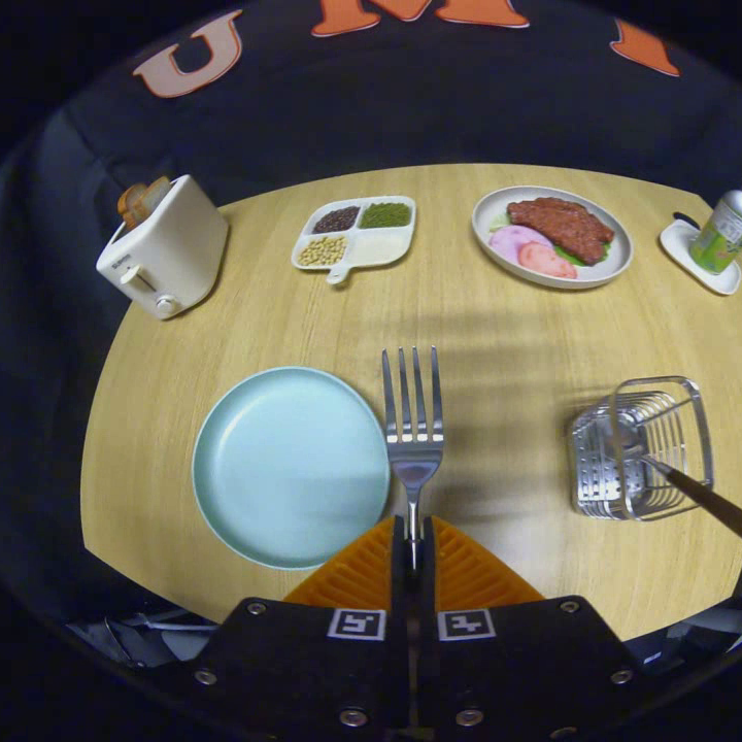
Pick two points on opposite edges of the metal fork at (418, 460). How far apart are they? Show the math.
Real span: about 2.3 cm
Edges: (389, 462), (441, 459)
Span in the image = sqrt((441 - 389)^2 + (462 - 459)^2) = 52 px
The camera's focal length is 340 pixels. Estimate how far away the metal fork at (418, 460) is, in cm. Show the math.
Distance from the camera = focal length * real span / span in the image = 340 * 2.3 / 52 = 15.0 cm
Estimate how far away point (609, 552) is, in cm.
21.9
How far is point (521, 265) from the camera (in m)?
0.341
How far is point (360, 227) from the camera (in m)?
0.411
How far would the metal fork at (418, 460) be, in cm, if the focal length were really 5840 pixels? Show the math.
Distance from the camera = focal length * real span / span in the image = 5840 * 2.3 / 52 = 258.3 cm
